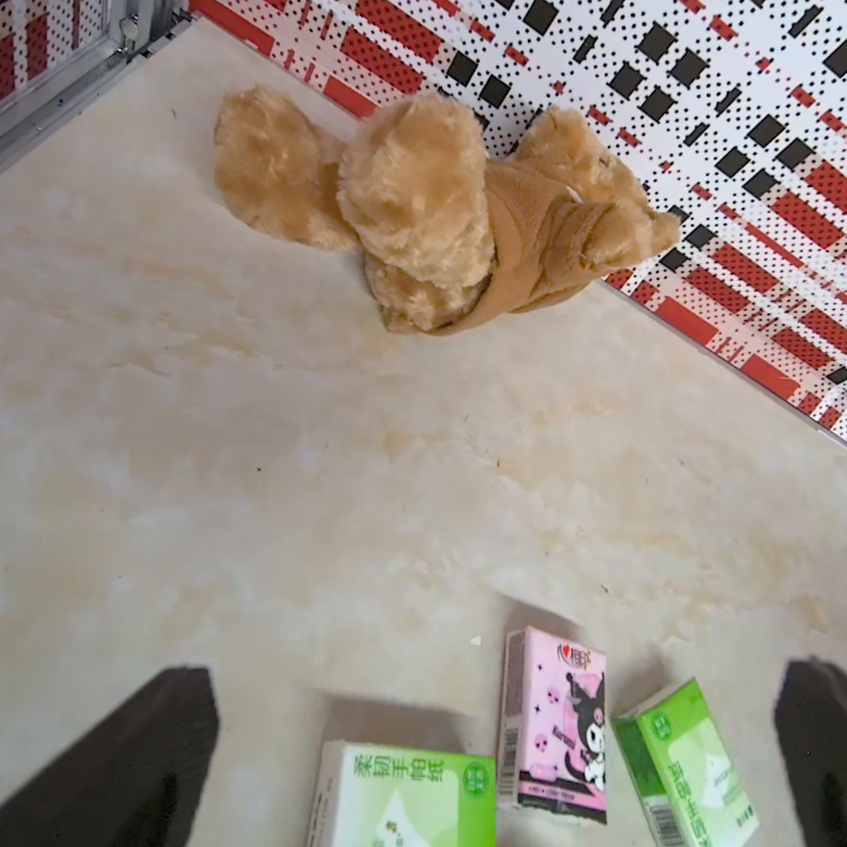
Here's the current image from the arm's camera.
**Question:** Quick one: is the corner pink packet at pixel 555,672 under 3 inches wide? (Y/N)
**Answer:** Y

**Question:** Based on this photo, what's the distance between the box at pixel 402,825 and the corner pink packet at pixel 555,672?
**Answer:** around 98 millimetres

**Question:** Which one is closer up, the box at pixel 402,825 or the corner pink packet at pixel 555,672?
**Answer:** the box

